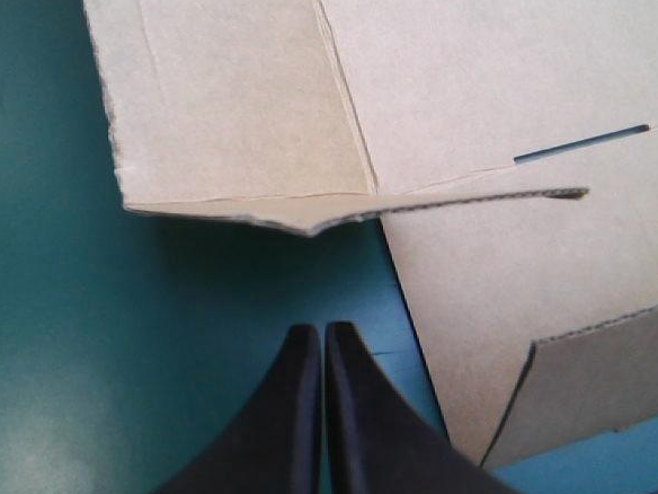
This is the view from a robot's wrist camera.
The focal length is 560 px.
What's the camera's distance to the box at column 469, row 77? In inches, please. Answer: Roughly 9.1 in from the viewpoint.
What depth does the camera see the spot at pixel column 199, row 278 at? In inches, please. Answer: Its depth is about 8.2 in.
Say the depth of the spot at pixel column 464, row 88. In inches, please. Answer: It's 9.1 in away.
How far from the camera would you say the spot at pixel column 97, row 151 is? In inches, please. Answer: Its depth is about 8.5 in.
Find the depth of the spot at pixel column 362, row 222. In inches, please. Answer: Roughly 8.5 in.
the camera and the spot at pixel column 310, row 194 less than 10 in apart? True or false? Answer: true
